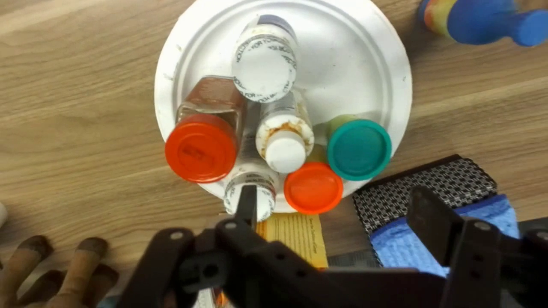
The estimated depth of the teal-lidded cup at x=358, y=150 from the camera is 25.2 centimeters.
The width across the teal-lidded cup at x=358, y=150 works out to 5.0 centimeters.
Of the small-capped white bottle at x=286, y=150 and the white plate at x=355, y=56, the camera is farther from the white plate.
